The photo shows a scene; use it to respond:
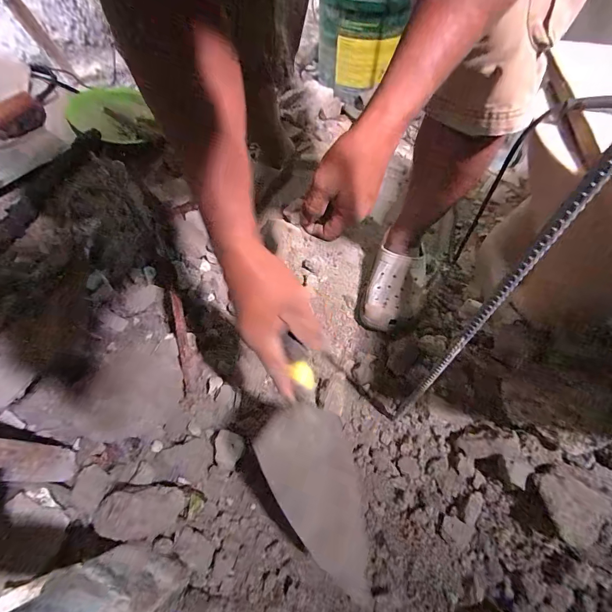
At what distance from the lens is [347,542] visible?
332mm

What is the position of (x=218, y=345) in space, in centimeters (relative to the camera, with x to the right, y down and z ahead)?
(-14.9, 6.8, 57.9)

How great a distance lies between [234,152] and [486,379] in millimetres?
490

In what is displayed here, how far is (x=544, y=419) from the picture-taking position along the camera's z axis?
0.456 meters

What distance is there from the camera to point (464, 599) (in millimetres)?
410

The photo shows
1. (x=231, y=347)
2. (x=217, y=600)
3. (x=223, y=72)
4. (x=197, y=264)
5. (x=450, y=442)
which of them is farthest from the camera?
(x=197, y=264)

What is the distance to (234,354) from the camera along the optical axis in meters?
0.572

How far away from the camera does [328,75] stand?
1052 mm

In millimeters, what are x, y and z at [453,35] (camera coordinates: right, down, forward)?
(119, -219, 274)

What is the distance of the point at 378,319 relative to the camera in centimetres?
61.4

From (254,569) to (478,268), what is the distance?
644mm

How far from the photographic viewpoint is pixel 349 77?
3.331 feet

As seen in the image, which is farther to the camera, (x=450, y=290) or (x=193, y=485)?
(x=450, y=290)

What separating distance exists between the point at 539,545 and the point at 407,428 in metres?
0.199

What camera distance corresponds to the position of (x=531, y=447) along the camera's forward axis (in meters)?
0.459

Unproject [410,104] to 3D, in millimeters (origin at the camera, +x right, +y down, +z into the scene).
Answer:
(91, -176, 296)

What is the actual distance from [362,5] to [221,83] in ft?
2.938

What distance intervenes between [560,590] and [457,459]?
16.1 centimetres

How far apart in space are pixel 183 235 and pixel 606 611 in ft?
2.817

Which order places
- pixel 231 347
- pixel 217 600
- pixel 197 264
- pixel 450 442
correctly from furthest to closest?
pixel 197 264 > pixel 231 347 > pixel 450 442 > pixel 217 600

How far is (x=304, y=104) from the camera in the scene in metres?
1.020

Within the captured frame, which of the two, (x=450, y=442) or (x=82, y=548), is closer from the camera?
(x=82, y=548)

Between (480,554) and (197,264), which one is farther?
(197,264)
